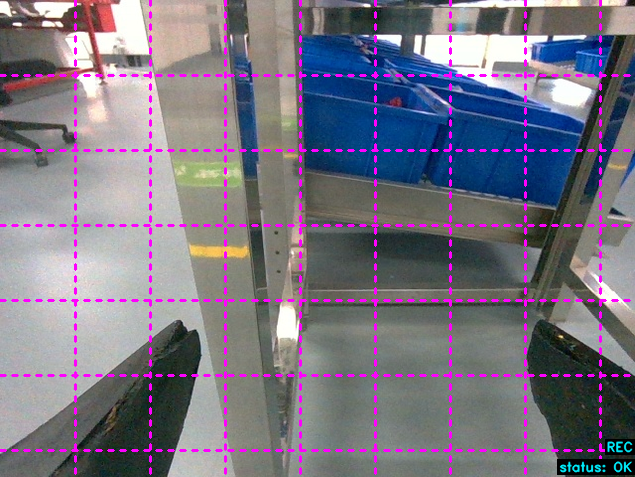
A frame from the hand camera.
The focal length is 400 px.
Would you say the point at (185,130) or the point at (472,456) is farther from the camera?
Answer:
The point at (472,456)
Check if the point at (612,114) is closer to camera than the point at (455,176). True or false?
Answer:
True
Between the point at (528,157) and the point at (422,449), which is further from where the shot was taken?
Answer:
The point at (528,157)
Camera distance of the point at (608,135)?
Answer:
~0.705 m
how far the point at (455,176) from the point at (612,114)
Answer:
~0.305 m
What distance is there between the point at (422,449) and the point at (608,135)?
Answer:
~0.649 m
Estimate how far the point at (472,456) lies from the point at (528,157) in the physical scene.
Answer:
~0.634 m
